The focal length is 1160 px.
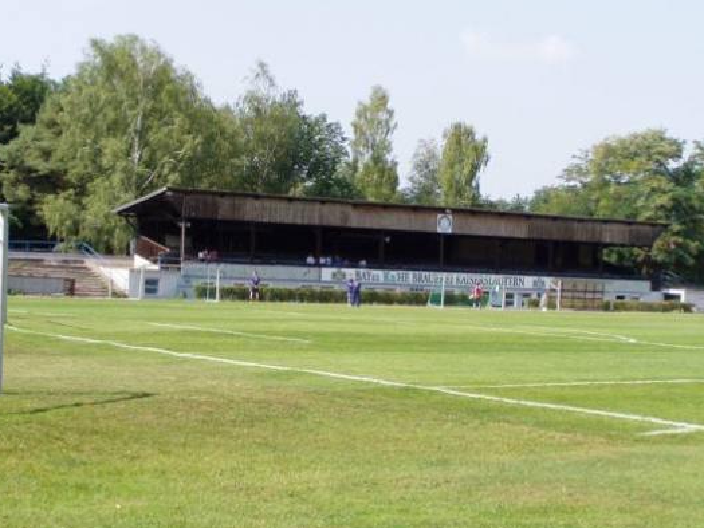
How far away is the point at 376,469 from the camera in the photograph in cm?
1022

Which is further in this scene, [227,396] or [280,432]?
[227,396]

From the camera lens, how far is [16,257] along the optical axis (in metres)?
77.0

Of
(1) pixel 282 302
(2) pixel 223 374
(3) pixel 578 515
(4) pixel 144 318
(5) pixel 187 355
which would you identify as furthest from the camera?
(1) pixel 282 302

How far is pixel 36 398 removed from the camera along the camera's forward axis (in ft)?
43.9

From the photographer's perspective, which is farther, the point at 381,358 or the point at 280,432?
the point at 381,358

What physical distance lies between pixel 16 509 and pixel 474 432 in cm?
598

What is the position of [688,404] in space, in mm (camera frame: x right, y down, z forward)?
(4812, 2004, 16523)

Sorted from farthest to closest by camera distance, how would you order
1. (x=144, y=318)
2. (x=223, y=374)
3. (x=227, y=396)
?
(x=144, y=318)
(x=223, y=374)
(x=227, y=396)

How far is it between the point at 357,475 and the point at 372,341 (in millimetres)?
19095

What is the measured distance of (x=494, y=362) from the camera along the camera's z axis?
75.6 feet

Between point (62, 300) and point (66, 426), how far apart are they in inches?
1601

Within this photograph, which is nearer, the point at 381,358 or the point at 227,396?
the point at 227,396

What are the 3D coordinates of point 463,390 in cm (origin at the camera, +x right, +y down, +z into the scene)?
(163, 186, 1702)

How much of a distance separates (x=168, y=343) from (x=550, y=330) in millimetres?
17224

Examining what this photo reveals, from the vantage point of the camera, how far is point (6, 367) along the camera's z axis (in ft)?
56.9

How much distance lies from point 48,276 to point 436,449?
58.8 metres

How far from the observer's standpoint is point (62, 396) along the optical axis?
13822mm

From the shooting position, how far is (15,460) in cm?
972

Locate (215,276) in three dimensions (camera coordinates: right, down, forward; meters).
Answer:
(-8.75, 0.82, 74.37)

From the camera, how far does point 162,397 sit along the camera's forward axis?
14.2 metres

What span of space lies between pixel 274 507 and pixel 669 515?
298cm

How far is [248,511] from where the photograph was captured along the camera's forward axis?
329 inches
